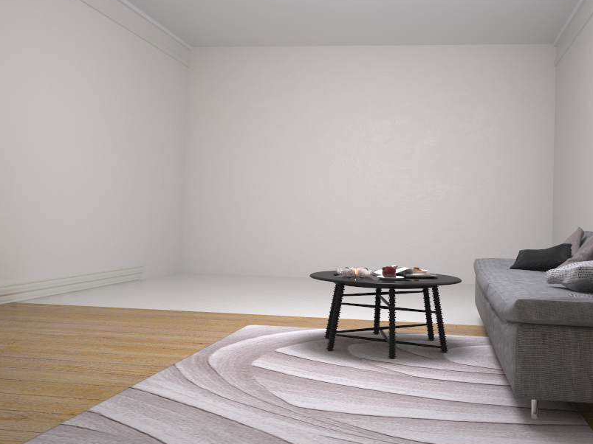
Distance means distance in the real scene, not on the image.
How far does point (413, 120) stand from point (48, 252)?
4.87 meters

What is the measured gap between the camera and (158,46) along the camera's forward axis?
330 inches

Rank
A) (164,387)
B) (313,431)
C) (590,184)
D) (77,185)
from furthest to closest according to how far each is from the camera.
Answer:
(77,185) > (590,184) > (164,387) > (313,431)

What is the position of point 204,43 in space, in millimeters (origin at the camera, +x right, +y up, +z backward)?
(-1287, 2497, -9214)

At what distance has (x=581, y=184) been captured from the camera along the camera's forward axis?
6.63 meters

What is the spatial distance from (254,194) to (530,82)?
13.3 ft

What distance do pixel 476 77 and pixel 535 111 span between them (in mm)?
901

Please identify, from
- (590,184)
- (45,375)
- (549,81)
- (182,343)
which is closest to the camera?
(45,375)

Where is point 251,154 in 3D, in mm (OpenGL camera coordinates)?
(-627, 949, -9227)

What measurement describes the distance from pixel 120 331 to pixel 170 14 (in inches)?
186

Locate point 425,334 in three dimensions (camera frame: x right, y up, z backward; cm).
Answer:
(89, -78, -449)

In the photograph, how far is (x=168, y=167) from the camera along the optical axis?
887cm

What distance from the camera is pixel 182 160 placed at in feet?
30.7

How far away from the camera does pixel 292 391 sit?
2.96m

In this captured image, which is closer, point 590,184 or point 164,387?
point 164,387

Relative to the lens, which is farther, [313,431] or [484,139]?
[484,139]

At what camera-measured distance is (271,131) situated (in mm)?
9165

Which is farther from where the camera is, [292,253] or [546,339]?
[292,253]

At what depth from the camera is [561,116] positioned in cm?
784

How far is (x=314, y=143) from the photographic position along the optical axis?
29.6 feet

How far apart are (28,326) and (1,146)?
69.7 inches

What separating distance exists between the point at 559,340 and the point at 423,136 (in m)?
6.47

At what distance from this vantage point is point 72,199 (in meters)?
6.67
